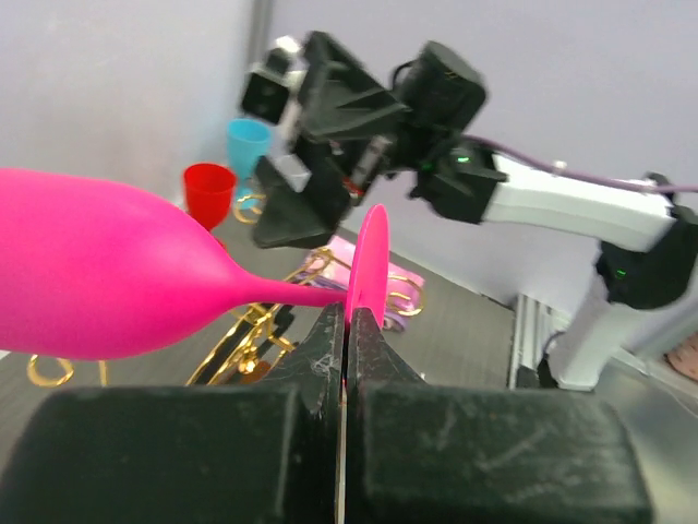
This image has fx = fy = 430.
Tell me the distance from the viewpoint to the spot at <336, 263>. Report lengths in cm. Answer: Maybe 83.3 centimeters.
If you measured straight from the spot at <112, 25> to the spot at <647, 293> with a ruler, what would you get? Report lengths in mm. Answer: Around 702 millimeters, point to point.
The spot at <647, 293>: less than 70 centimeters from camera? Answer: yes
